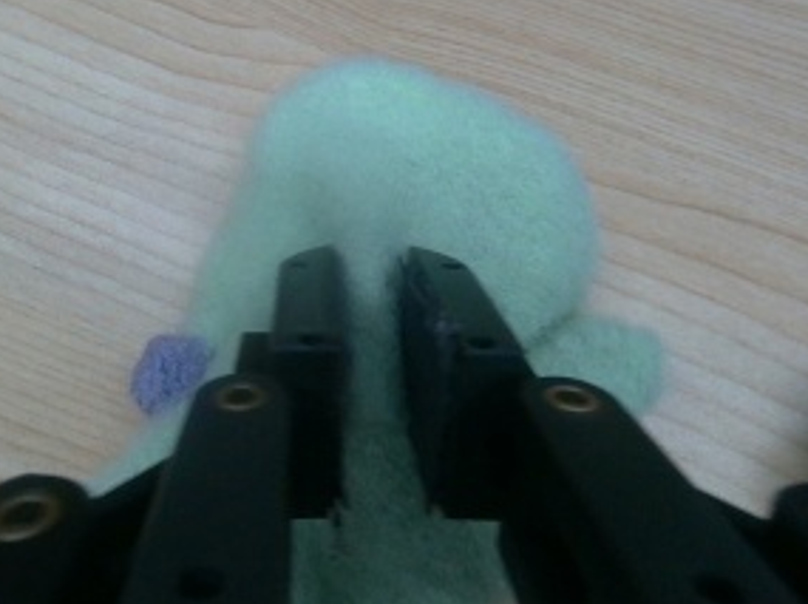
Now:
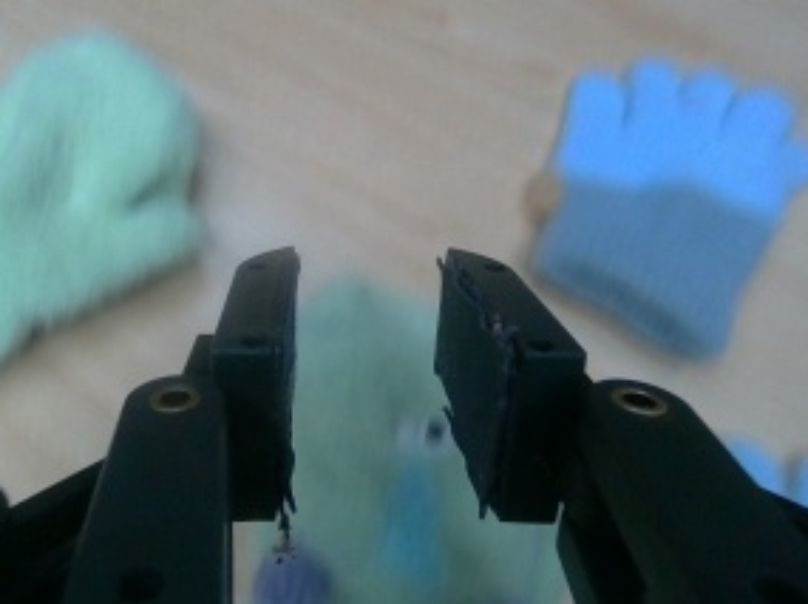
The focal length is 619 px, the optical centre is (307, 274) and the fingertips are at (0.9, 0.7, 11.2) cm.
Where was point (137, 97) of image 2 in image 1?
[494, 140]
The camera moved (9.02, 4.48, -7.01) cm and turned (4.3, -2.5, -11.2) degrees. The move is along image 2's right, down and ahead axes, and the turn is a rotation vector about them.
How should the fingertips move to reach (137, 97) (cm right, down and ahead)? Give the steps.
Same point in image 1: (494, 140)
Lens distortion: small
With the camera's turn undone = (494, 140) rotated by (-4.3, 2.5, 11.2) degrees = (540, 227)
Shift in x = 540 − 137 = 403 px
Pixels from centre = 540 − 307 = 233 px
Depth = (focal length × move right − pixels from centre × move ahead) / shift = (619 × 9.02 − 233 × (-7.01)) / 403 = (5583.38 − (-1633.33)) / 403 = 7216.71 / 403 = 17.9 cm
Right of the camera = (x − centre x) × depth / focal length = (137 − 307) × 17.9 / 619 = -4.9 cm
Down from the camera = (y − centre y) × depth / focal length = (97 − 274) × 17.9 / 619 = -5.1 cm
From the fingertips = (right, down, depth) − fingertips = (-4.9, -5.1, 17.9) − (0.9, 0.7, 11.2) = (-5.8, -5.8, 6.7) cm
Would closing now pinch that exact spot? no
